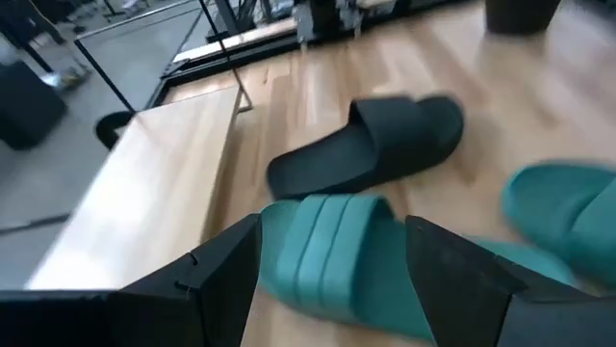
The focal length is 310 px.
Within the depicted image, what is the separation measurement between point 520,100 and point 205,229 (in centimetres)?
39.5

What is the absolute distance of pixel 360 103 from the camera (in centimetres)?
35.0

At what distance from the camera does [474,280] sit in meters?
0.067

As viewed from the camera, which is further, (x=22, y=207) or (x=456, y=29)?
(x=22, y=207)

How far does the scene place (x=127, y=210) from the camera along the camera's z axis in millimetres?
371

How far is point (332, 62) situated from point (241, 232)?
0.535 metres

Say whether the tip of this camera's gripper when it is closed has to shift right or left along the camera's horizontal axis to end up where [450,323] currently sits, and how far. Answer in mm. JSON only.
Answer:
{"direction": "right", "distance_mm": 25}

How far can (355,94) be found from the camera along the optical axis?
479 millimetres

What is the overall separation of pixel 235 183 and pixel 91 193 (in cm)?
19.4

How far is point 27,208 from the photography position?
2230 millimetres

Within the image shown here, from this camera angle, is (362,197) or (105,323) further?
(362,197)

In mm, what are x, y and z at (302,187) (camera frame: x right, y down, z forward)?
(-8, 12, 343)

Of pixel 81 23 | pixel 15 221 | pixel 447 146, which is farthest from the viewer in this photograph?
pixel 81 23

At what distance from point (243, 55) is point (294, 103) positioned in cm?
23.1

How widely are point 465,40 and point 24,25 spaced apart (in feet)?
15.345

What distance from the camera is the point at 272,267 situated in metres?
0.286

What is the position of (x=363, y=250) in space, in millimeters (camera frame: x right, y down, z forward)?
(41, 57, 243)

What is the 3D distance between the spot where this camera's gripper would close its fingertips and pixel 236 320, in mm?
45

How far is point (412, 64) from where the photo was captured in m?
0.493

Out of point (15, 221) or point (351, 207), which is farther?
point (15, 221)

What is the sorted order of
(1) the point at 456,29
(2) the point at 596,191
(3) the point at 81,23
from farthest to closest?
(3) the point at 81,23, (1) the point at 456,29, (2) the point at 596,191

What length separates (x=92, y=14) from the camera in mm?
5233

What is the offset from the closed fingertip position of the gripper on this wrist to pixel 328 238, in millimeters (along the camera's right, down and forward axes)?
(5, 31, 142)

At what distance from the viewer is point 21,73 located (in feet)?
9.244

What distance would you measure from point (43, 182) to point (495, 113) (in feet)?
10.171

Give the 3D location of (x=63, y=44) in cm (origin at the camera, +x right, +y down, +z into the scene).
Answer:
(-354.3, -188.3, 442.0)

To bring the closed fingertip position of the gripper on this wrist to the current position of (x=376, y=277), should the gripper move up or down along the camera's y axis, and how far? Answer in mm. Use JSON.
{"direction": "down", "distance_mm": 60}
